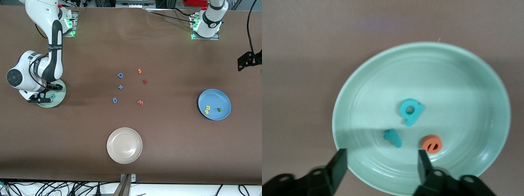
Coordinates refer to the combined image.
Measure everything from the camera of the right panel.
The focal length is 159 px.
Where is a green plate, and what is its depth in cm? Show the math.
Location: (475, 81)
Opposite edges: (335, 141), (506, 91)
Size in the image = √((506 - 335)² + (141 - 91)²) = 178 px
Real size ≈ 19.2 cm
Distance = focal length · real size / size in the image = 159 · 19.2 / 178 = 17.2 cm
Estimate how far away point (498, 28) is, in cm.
16.4
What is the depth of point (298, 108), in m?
0.199
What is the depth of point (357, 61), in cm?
17.8
